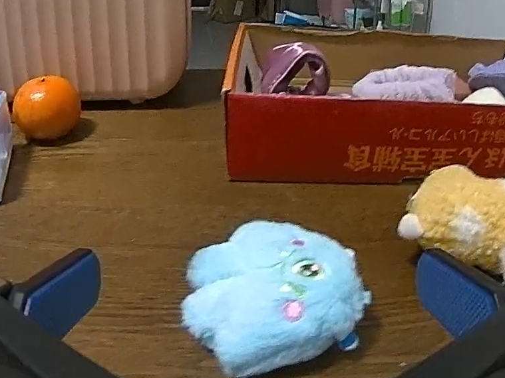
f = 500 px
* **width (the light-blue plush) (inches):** 3
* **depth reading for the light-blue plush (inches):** 8
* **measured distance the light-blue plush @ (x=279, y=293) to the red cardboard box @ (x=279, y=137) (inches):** 6
